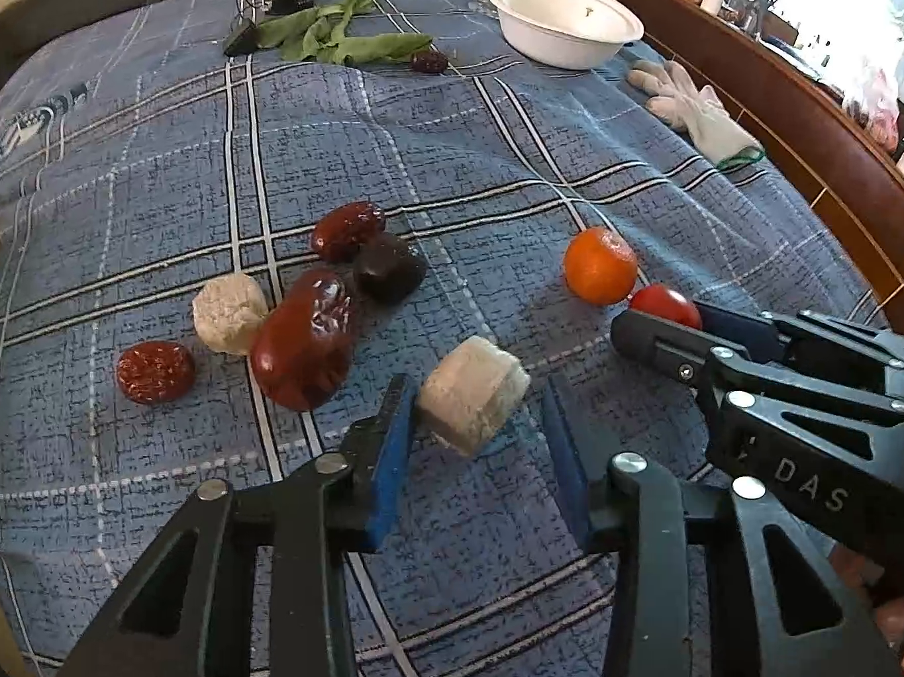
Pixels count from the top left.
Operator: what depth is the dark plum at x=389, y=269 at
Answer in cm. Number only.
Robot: 14.1
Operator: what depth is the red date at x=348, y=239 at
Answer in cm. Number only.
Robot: 14.6
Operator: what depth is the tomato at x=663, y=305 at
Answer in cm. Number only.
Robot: 14.3
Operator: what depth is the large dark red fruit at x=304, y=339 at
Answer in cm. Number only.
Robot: 10.6
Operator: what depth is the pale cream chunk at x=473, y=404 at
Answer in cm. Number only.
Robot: 10.7
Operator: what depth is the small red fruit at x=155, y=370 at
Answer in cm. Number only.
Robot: 9.5
